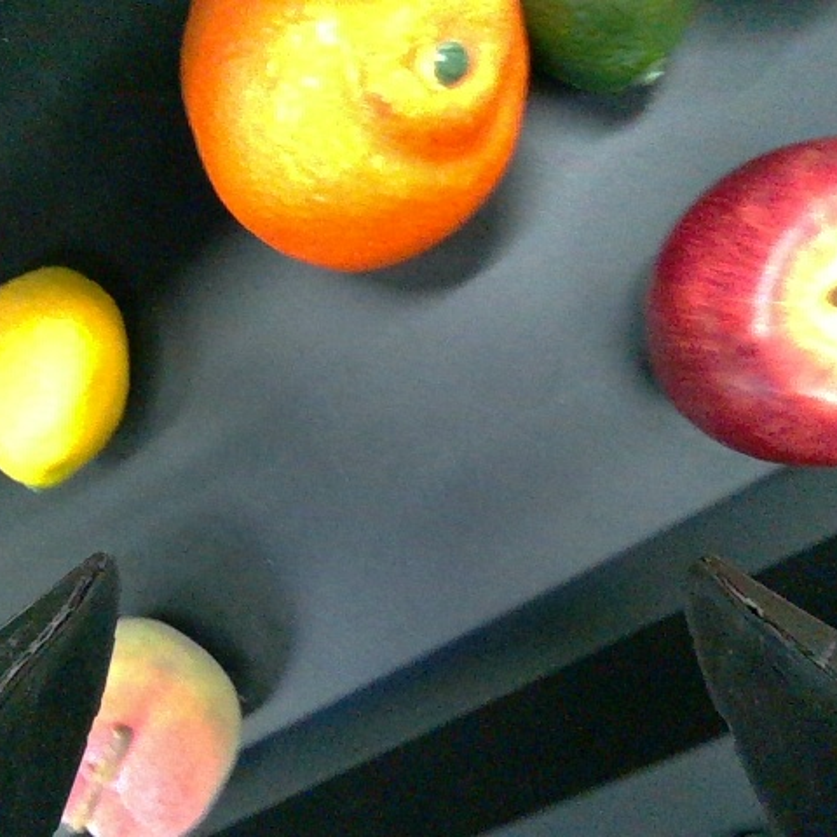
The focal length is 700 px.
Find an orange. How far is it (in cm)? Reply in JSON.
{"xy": [358, 122], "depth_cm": 15.6}
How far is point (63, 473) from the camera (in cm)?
25.6
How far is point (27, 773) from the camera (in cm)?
7.6
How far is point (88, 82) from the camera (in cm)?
26.5
